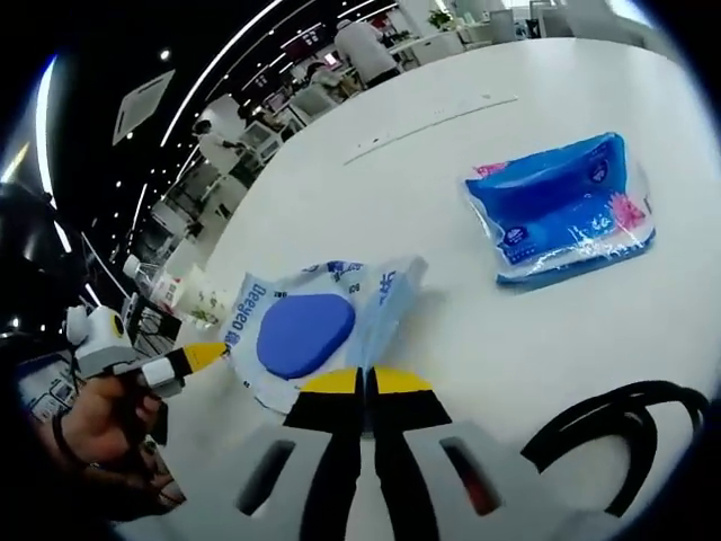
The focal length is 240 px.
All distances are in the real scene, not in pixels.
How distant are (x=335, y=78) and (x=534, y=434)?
8.034ft

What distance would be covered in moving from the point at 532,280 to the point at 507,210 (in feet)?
0.152

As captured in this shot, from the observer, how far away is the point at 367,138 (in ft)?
1.237

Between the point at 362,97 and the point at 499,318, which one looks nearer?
the point at 499,318

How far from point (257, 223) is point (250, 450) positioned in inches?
17.95

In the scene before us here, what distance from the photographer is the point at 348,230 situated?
0.245 metres

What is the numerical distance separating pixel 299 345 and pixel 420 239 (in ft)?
0.408

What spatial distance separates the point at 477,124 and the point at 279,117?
132.78 inches

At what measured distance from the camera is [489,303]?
0.126 metres

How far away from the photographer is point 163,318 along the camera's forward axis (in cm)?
119.4

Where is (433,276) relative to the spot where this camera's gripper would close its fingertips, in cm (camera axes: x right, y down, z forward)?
(3.6, -4.9, 3.2)

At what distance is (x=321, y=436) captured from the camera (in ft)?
0.190

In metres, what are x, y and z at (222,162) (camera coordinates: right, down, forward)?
(-2.053, -1.509, 2.771)

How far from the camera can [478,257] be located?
14.7 centimetres

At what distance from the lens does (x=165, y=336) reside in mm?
1227

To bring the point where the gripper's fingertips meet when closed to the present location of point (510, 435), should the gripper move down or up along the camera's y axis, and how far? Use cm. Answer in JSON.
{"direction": "down", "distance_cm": 2.7}

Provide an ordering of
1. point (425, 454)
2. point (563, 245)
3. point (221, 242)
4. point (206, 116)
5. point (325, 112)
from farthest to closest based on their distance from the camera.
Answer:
point (206, 116) → point (325, 112) → point (221, 242) → point (563, 245) → point (425, 454)

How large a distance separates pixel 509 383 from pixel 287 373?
0.145 metres

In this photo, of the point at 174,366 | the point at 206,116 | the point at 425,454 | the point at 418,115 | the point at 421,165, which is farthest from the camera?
the point at 206,116

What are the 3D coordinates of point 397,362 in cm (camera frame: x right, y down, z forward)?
(2.0, 5.9, 13.9)

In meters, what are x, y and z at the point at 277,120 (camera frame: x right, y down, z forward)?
(-1.154, -1.959, 2.589)

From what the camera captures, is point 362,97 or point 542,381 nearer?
point 542,381

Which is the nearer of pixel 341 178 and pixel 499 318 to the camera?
pixel 499 318

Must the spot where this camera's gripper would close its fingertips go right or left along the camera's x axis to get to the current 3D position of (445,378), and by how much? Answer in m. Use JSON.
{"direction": "right", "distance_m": 0.034}

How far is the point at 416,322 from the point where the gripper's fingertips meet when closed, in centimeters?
3.5

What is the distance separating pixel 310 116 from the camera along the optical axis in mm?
2007

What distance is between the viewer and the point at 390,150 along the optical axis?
0.303 m
